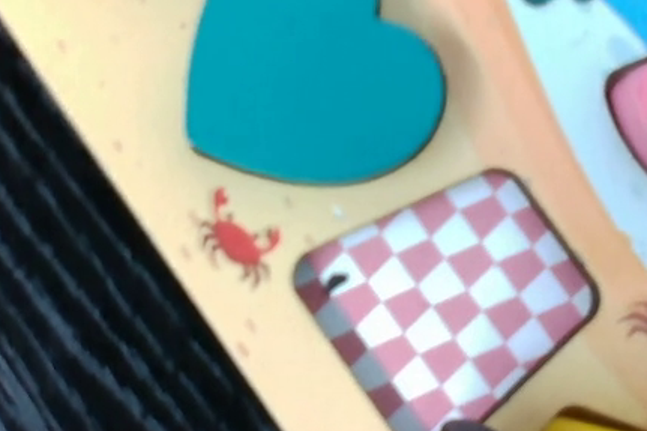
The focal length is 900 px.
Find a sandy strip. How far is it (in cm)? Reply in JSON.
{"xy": [153, 126], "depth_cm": 13.4}
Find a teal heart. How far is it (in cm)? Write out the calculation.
Location: (309, 51)
Edge pixels: (191, 50), (433, 50)
Size in pixels = 433 - 191 = 242 px
True size ≈ 3.4 cm
Depth = focal length * true size / size in pixels = 900 * 3.4 / 242 = 12.6 cm
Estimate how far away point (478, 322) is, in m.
0.131
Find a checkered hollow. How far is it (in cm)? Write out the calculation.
Location: (445, 307)
Edge pixels: (350, 369), (551, 230)
Size in pixels = sqrt((551 - 350)^2 + (369 - 230)^2) = 244 px
True size ≈ 3.5 cm
Depth = focal length * true size / size in pixels = 900 * 3.5 / 244 = 12.9 cm
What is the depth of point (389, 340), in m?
0.132
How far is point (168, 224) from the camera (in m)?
0.133
